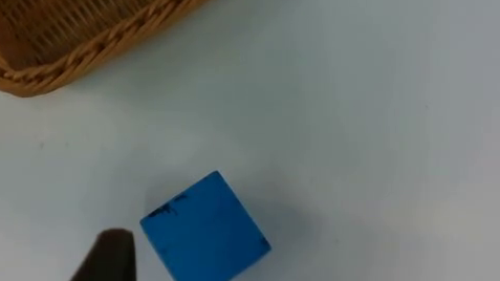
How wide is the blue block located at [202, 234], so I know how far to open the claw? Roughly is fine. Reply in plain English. The breadth of the blue block located at [202, 234] is about 2 in.
